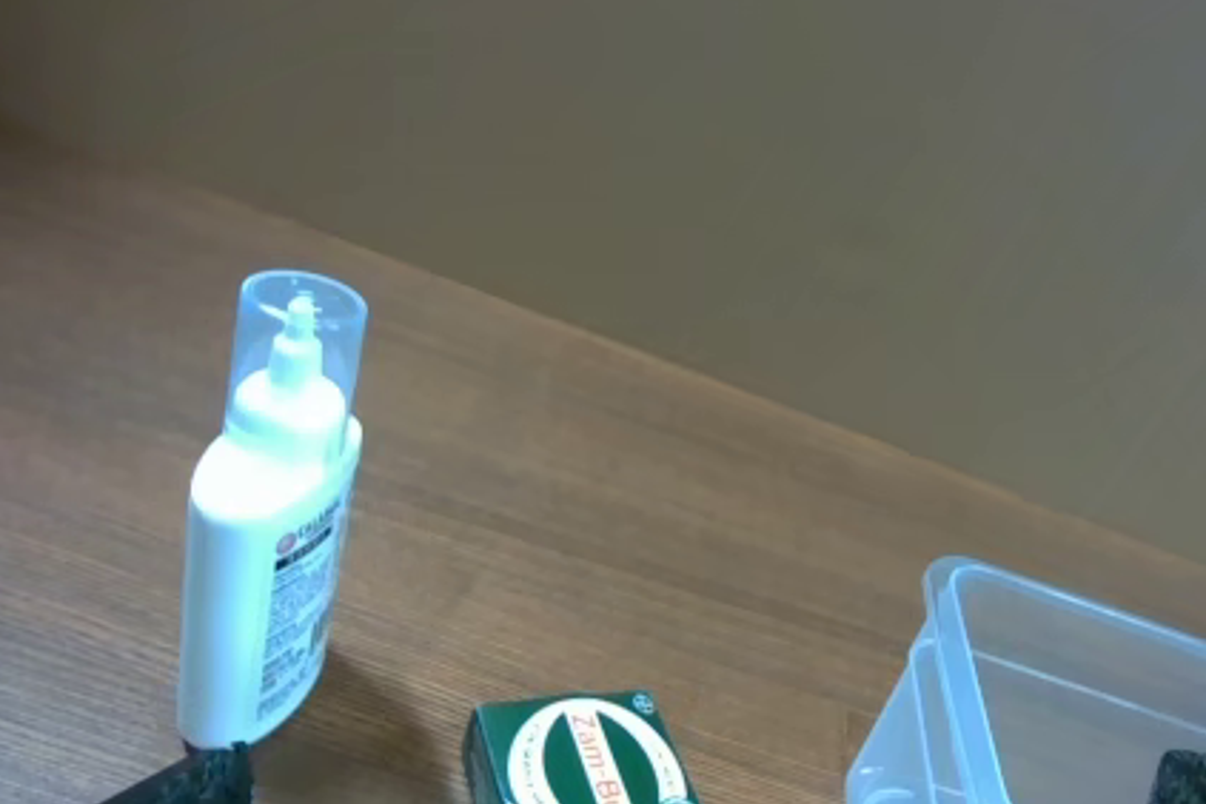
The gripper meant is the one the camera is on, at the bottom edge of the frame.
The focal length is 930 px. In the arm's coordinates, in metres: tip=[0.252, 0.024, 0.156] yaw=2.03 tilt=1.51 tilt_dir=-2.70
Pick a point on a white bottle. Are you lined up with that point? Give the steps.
White bottle: pixel (277, 469)
Spot straight below the gripper: below the picture
Error right in the picture ≈ -0.087 m
Error up in the picture ≈ 0.132 m
Picture right, in the arm's axes = (cos(yaw), sin(yaw)) = (cos(2.03), sin(2.03)) = (-0.443, 0.896)
Picture up, in the arm's axes = (-sin(yaw), cos(yaw)) = (-0.896, -0.443)
Move = error right × picture right + error up × picture up = -0.087 × (-0.443, 0.896) + 0.132 × (-0.896, -0.443) = (-0.080, -0.136) m
Target = tip + move = (0.252, 0.024) + (-0.080, -0.136) = (0.172, -0.112) m
Distance to move = √((-0.080)² + (-0.136)²) = 0.158 m
Lined up (within 0.02 m)? 0.158 ≥ 0.02, so no
